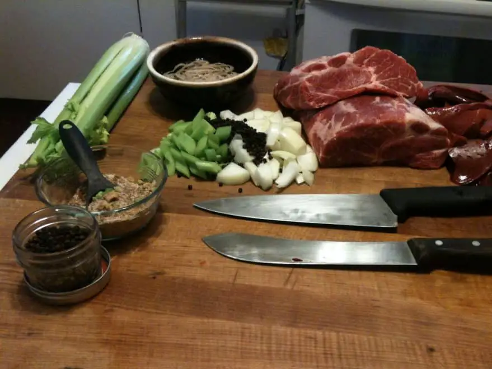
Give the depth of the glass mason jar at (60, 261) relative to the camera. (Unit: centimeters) 66.8 cm from the camera.
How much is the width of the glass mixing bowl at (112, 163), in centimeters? 12.3 cm or so.
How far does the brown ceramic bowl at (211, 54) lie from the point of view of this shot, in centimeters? Approximately 98.9 cm.
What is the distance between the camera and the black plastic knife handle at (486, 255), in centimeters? Maybe 72.6 cm.
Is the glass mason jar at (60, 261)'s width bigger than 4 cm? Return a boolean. true
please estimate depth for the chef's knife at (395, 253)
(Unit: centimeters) The camera is 73.8 cm from the chef's knife at (395, 253).
